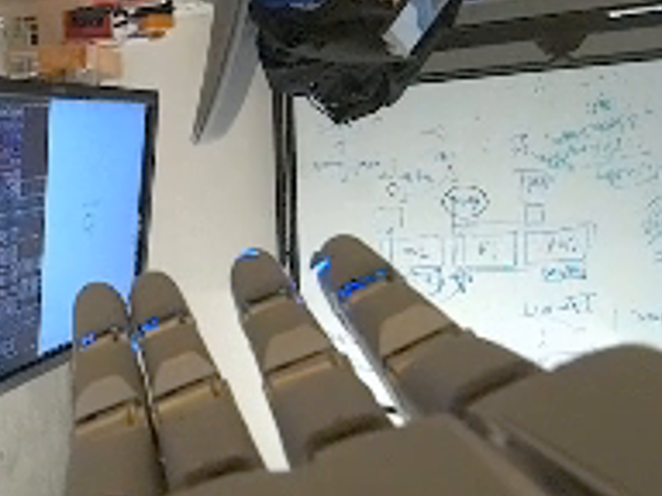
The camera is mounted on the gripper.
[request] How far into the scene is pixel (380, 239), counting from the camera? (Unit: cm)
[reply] Roughly 205.5 cm from the viewpoint.
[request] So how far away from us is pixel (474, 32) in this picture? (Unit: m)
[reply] Close to 1.949 m.
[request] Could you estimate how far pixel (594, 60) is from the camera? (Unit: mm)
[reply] 1951 mm from the camera.
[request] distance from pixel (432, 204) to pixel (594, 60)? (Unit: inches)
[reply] Close to 16.4 in.
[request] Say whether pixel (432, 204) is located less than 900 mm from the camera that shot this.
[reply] no
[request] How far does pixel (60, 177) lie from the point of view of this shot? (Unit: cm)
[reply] Estimated at 100.5 cm.
